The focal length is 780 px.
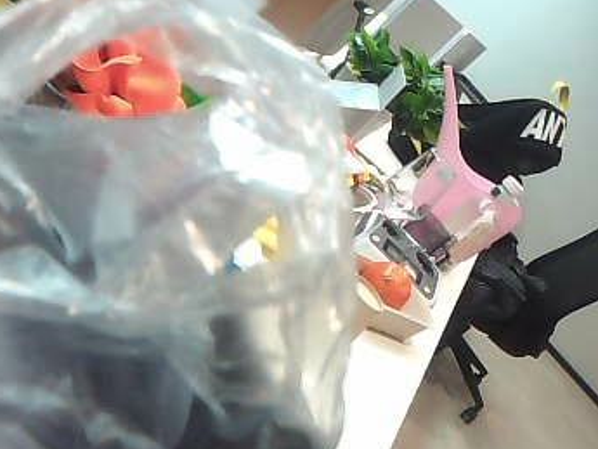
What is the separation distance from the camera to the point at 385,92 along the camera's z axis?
1.470 meters

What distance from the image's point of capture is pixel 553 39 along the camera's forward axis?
415.7 cm

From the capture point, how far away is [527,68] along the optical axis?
4.219m

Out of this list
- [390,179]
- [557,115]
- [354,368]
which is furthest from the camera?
[557,115]

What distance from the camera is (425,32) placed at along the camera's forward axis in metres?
2.807

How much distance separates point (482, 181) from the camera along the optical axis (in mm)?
1437

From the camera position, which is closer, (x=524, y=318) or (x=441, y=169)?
(x=441, y=169)

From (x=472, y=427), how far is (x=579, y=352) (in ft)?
5.175

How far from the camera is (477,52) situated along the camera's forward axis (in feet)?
13.319

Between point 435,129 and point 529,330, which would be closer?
point 435,129

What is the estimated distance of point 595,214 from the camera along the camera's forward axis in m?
4.226

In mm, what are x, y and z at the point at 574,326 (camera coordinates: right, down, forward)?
(1563, 586, 4368)

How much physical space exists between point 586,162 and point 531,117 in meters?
2.523

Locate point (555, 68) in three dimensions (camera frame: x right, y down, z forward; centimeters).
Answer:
(140.9, -85.9, 417.5)

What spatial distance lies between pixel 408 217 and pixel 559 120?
2.585ft

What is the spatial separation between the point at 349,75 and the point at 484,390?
2.287 m

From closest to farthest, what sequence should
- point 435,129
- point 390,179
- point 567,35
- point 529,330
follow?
point 390,179
point 435,129
point 529,330
point 567,35

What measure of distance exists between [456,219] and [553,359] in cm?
344.8

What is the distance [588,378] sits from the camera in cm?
439.0

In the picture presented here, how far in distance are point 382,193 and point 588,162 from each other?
3318 mm

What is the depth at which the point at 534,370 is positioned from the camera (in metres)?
4.225

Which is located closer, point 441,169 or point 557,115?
point 441,169

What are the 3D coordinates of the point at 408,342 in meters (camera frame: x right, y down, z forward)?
(0.159, 0.172, 1.144)
